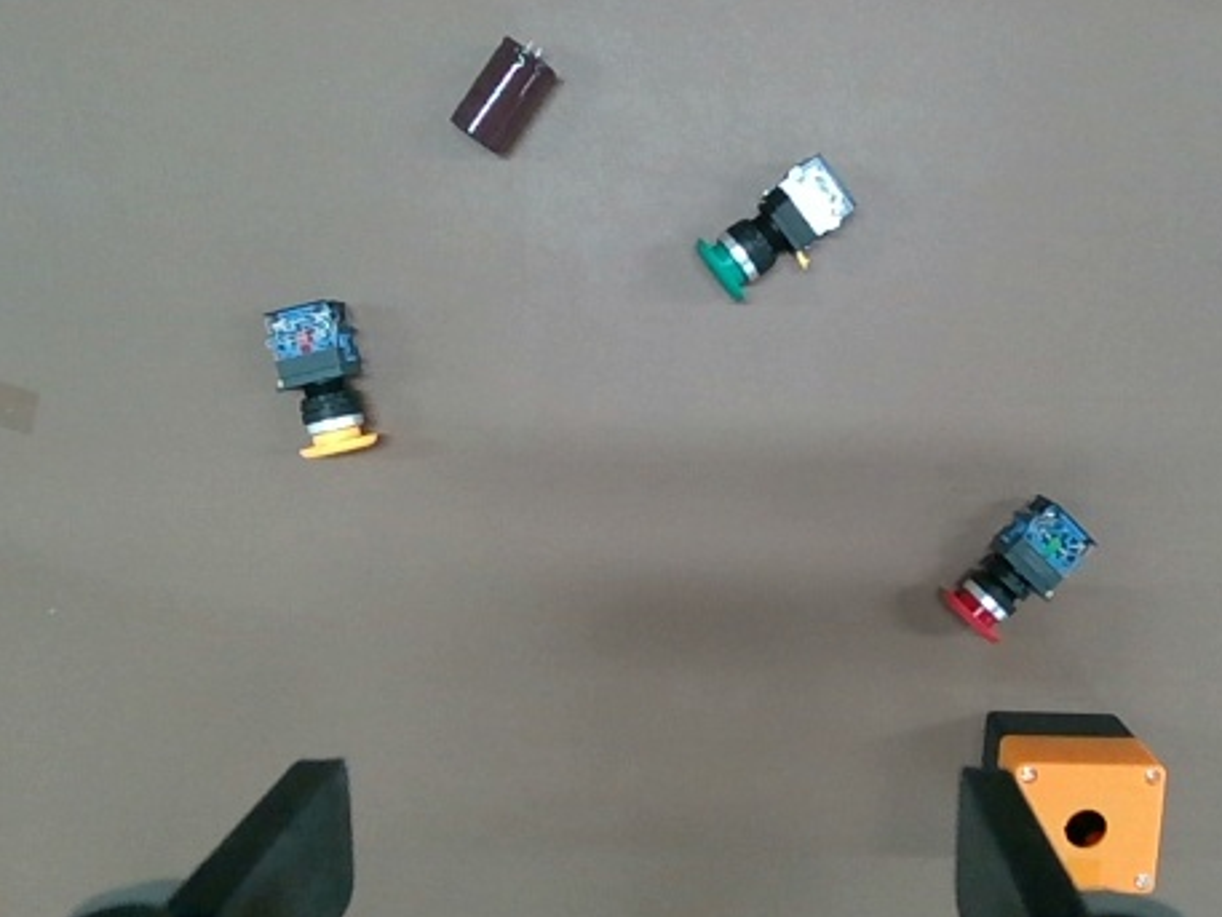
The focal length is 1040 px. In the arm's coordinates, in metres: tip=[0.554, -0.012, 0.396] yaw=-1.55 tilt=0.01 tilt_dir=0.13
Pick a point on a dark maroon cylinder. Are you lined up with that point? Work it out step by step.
Dark maroon cylinder: pixel (514, 81)
Spot straight below the gripper: (704, 442)
Offset right in the image ≈ -0.091 m
Offset up in the image ≈ 0.185 m
Image right, in the arm's axes = (cos(yaw), sin(yaw)) = (cos(-1.55), sin(-1.55)) = (0.021, -1.000)
Image up, in the arm's axes = (-sin(yaw), cos(yaw)) = (1.000, 0.021)
Move = offset right · image right + offset up · image up = -0.091 · (0.021, -1.000) + 0.185 · (1.000, 0.021) = (0.183, 0.095) m
Goal = tip + move = (0.554, -0.012) + (0.183, 0.095) = (0.737, 0.083) m
Length of the move = √(0.183² + 0.095²) = 0.206 m
Lined up (within 0.02 m)? 0.206 ≥ 0.02, so no
